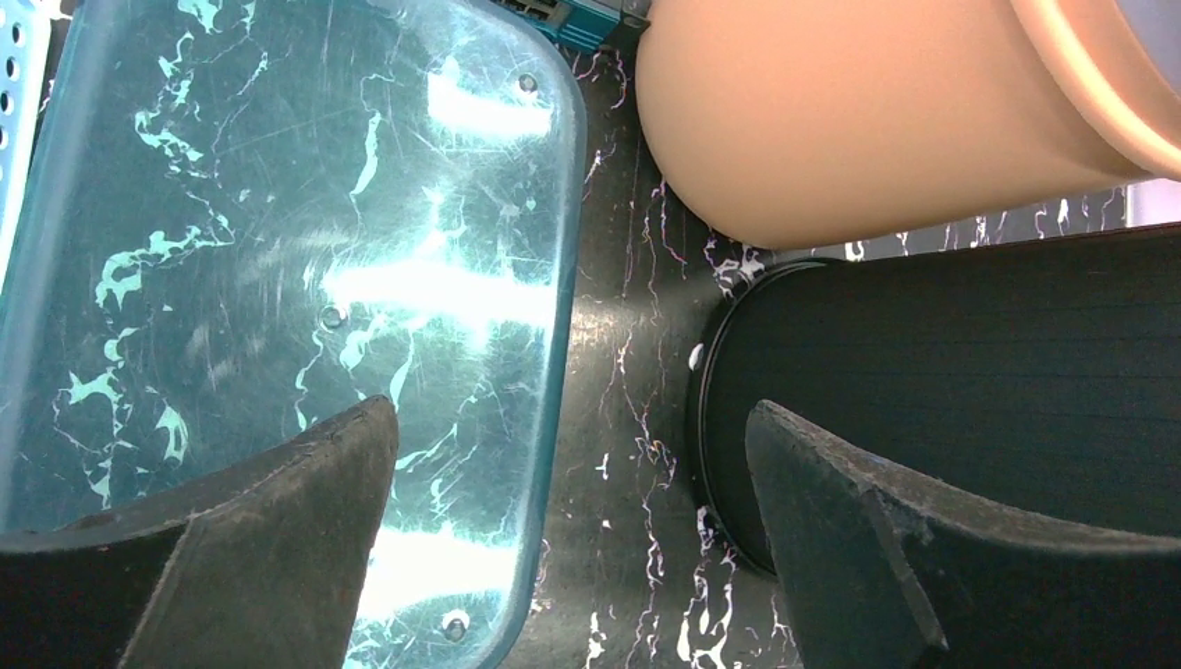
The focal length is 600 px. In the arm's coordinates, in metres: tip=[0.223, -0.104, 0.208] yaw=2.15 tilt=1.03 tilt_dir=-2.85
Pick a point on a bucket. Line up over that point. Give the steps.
Bucket: at (850, 121)
Where the gripper would land: (422, 403)
Gap right in the picture ≈ 0.149 m
Gap up in the picture ≈ 0.121 m
Picture right, in the arm's axes = (cos(yaw), sin(yaw)) = (cos(2.15), sin(2.15)) = (-0.547, 0.837)
Picture up, in the arm's axes = (-sin(yaw), cos(yaw)) = (-0.837, -0.547)
Move = gap right × picture right + gap up × picture up = 0.149 × (-0.547, 0.837) + 0.121 × (-0.837, -0.547) = (-0.183, 0.059) m
Target = tip + move = (0.223, -0.104) + (-0.183, 0.059) = (0.040, -0.045) m
Length of the move = √((-0.183)² + 0.059²) = 0.192 m
Already lined up (within 0.02 m)? 0.192 ≥ 0.02, so no
